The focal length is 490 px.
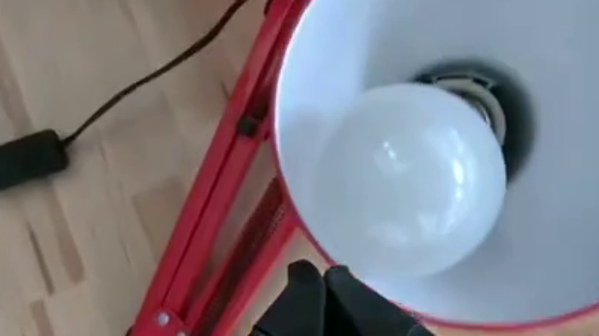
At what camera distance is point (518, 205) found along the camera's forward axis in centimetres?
15.2

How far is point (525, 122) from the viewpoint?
0.529ft

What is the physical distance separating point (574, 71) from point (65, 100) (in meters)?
0.271

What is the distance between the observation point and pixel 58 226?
11.37 inches

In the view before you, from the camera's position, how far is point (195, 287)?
0.242m

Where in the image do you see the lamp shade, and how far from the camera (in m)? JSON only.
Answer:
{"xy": [510, 125], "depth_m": 0.164}

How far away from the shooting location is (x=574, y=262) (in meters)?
0.135

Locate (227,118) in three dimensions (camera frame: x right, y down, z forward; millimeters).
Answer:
(-35, -23, 235)

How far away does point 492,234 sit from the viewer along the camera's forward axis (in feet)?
0.492

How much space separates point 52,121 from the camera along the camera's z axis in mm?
298

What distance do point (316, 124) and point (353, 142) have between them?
1.3cm

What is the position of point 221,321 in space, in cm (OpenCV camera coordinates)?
(-3.9, 7.6, 23.4)

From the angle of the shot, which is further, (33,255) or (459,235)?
(33,255)

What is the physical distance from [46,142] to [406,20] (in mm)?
226

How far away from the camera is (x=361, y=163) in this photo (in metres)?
0.143

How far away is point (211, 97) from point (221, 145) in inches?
2.50

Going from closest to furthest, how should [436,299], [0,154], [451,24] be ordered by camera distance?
[436,299]
[451,24]
[0,154]

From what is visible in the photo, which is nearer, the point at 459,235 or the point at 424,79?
the point at 459,235
